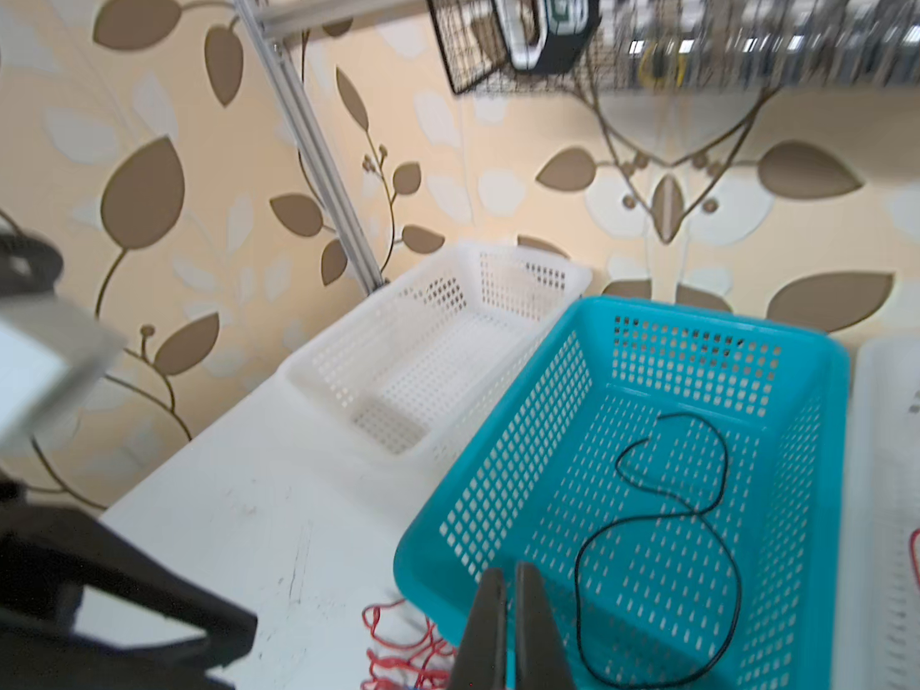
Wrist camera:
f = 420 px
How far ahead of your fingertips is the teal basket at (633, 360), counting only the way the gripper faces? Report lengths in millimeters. 379 millimeters
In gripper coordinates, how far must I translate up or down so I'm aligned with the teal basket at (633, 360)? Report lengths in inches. 5.5 inches down
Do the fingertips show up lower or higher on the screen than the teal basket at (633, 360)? lower
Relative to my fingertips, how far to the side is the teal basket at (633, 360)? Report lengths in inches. 5.9 inches to the right
